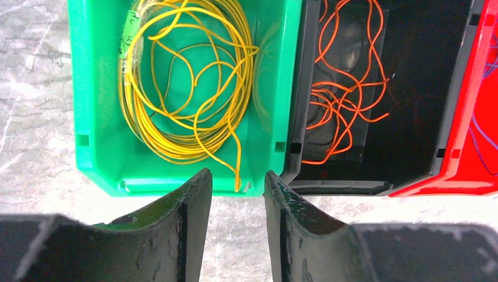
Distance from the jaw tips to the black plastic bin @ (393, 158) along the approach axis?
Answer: Measured along the approach axis, the fingertips are short of the black plastic bin @ (393, 158) by 49 mm.
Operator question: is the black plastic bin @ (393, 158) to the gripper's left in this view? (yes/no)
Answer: no
